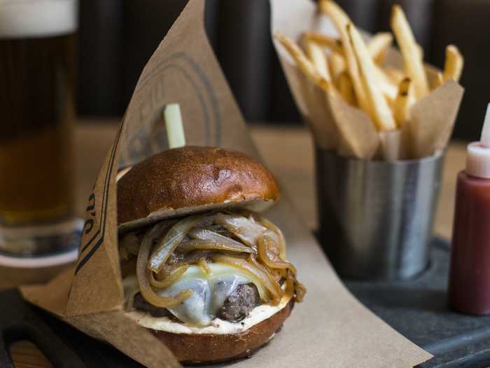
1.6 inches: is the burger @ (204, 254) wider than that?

Yes

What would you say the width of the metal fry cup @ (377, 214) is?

3.9 inches

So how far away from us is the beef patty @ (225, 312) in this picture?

24.0 inches

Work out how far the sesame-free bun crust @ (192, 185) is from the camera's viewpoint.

24.2 inches

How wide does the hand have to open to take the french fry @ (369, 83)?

0.3 inches

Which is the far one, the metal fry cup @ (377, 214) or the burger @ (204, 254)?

The metal fry cup

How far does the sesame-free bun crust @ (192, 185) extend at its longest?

3.8 inches

